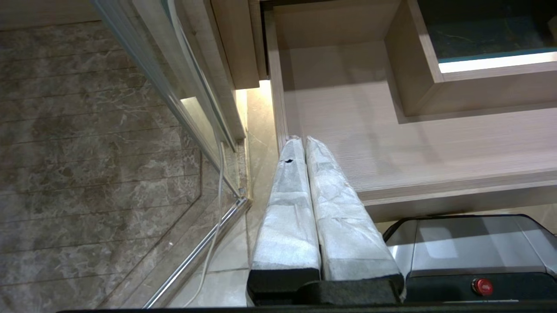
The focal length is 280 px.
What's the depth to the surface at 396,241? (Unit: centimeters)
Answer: Somewhere near 47.2 cm.
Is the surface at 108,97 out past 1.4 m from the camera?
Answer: Nope
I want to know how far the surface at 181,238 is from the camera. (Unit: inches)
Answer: About 25.4 in.
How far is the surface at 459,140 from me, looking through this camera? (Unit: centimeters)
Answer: Roughly 51.7 cm.
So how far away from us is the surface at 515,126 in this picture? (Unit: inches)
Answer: Close to 20.7 in.
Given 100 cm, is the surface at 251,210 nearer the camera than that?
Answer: Yep
